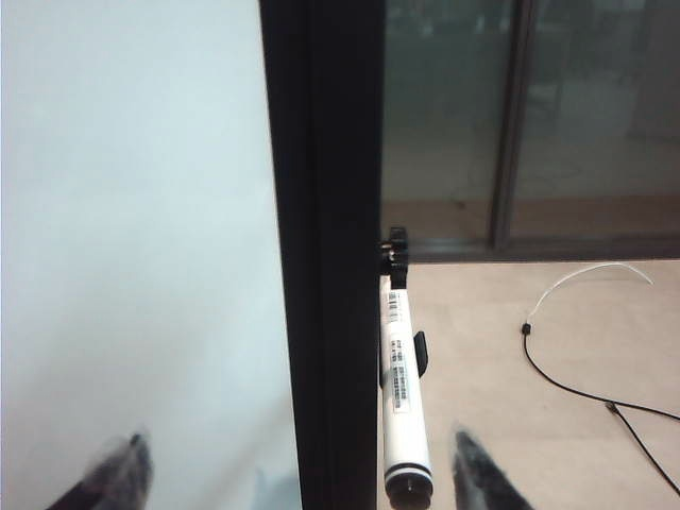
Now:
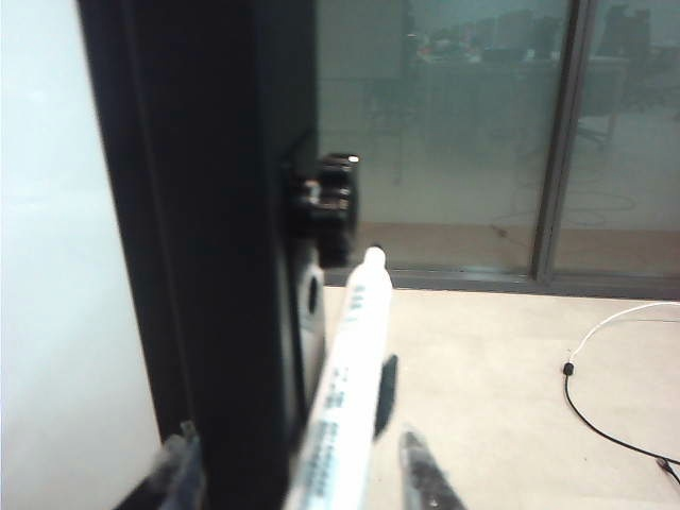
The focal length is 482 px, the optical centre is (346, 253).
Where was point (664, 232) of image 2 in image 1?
[608, 196]
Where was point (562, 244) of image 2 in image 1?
[517, 213]
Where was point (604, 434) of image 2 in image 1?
[559, 384]
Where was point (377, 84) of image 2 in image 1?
hidden
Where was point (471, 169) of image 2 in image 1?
[430, 146]
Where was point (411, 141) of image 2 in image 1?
hidden
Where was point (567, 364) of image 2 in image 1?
[525, 325]
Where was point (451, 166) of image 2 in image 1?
[411, 143]
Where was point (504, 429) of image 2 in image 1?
[471, 387]
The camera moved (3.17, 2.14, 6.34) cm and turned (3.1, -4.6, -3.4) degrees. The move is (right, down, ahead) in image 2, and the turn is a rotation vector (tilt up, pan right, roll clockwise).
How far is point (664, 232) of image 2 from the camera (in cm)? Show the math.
Match in image 1: (608, 196)
Lens distortion: small
With the camera's turn undone = (608, 196) rotated by (-3.1, 4.6, 3.4) degrees = (662, 238)
Parallax in y = 238 - 232 = 6 px, too small to triangulate
Depth by eye ≈ 174.5 cm
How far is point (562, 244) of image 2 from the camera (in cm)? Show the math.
Match in image 1: (517, 213)
Lens distortion: small
With the camera's turn undone = (517, 213) rotated by (-3.1, 4.6, 3.4) degrees = (563, 250)
Parallax in y = 250 - 244 = 6 px, too small to triangulate
Depth by eye ≈ 179.5 cm
